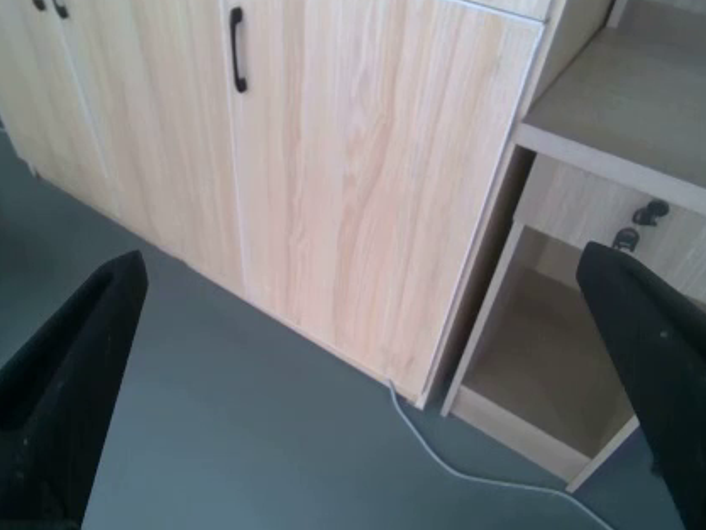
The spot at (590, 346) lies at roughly 1.058 m from the camera.
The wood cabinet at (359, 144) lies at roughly 0.744 m from the camera.
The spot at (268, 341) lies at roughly 1.118 m from the camera.
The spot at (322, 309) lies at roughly 0.997 m from the camera.
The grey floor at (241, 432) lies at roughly 0.992 m from the camera.
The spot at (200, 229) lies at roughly 1.059 m from the camera.
